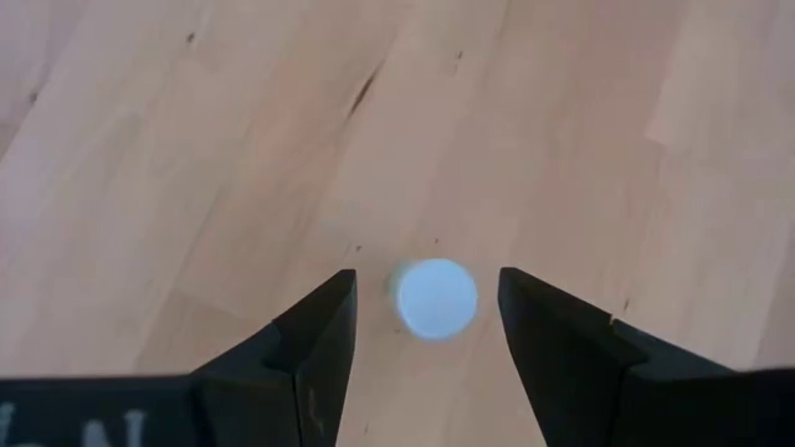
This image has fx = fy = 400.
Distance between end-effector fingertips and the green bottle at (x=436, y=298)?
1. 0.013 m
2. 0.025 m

2

